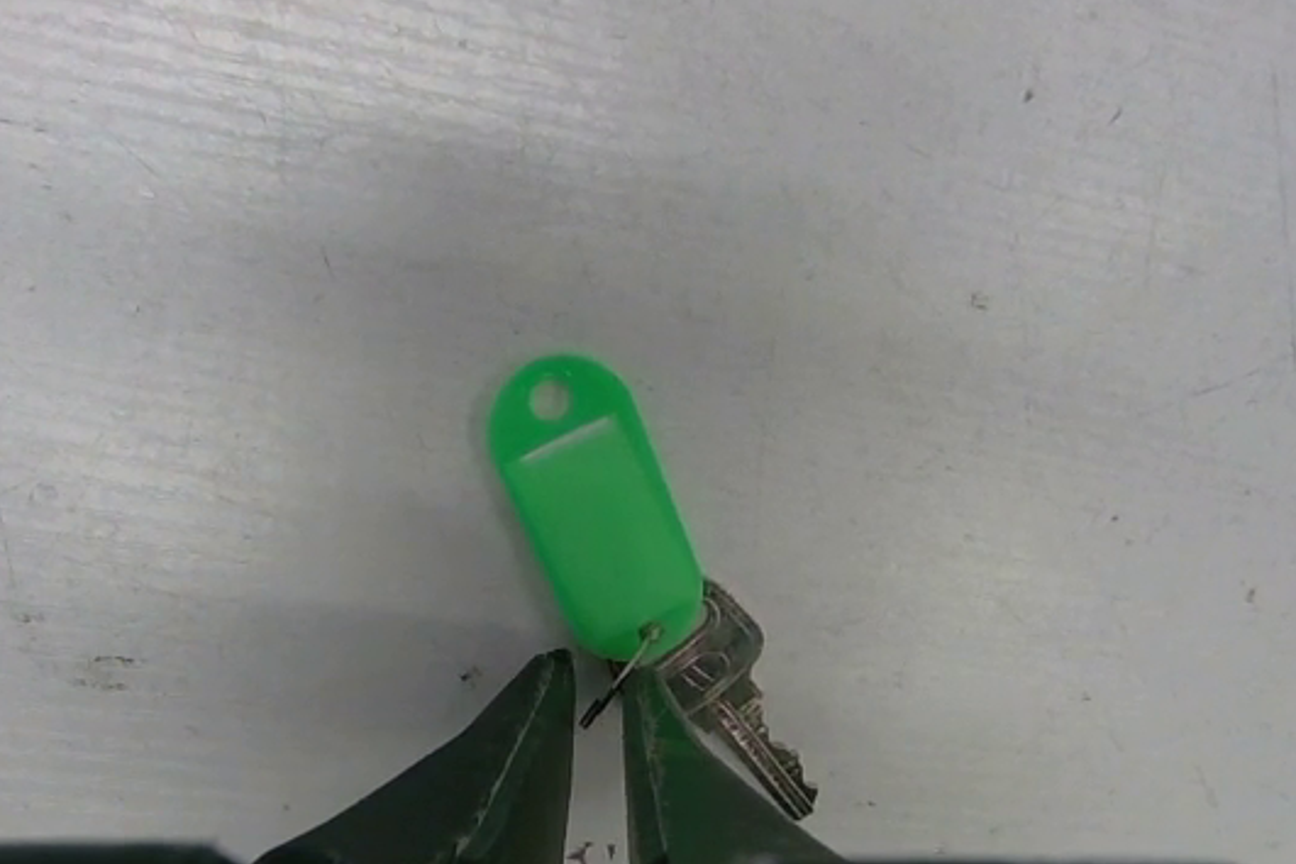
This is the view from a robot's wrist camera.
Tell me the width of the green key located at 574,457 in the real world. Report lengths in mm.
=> 22 mm
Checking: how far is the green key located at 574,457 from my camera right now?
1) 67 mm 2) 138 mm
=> 2
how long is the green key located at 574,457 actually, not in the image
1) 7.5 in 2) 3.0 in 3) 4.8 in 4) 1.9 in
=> 4
